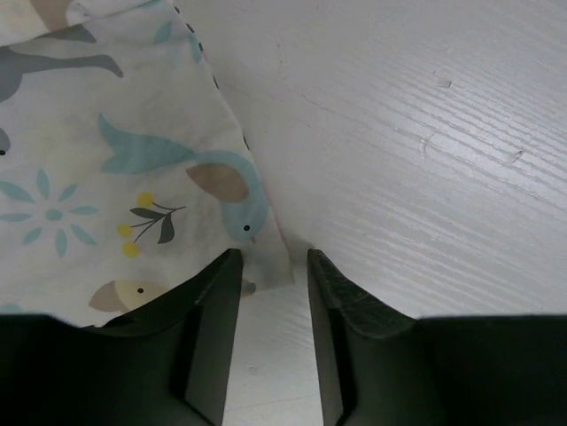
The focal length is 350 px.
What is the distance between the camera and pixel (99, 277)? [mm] 161 millimeters
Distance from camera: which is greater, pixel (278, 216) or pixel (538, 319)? pixel (278, 216)
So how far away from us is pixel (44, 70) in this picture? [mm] 129 millimeters
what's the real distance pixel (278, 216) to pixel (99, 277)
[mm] 90 millimeters
